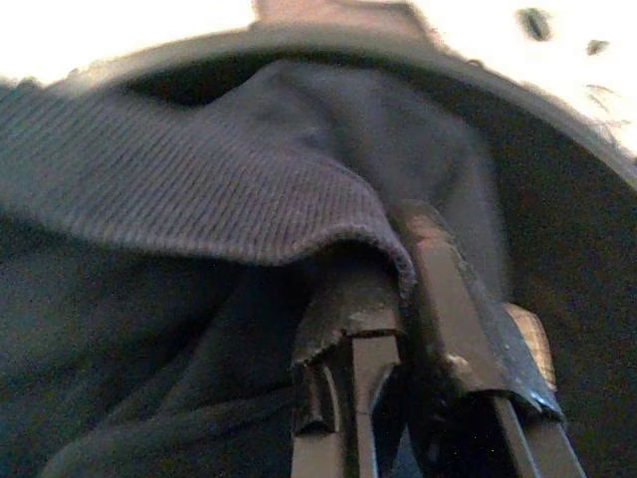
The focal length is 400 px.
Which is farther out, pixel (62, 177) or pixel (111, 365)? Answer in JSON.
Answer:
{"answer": "pixel (111, 365)"}
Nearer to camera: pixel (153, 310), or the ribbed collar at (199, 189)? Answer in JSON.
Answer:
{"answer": "ribbed collar at (199, 189)"}
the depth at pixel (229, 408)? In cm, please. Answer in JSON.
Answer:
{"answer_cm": 8.1}
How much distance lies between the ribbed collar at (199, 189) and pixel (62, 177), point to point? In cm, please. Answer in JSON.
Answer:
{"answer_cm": 1.9}
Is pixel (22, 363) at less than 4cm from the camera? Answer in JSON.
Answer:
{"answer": false}
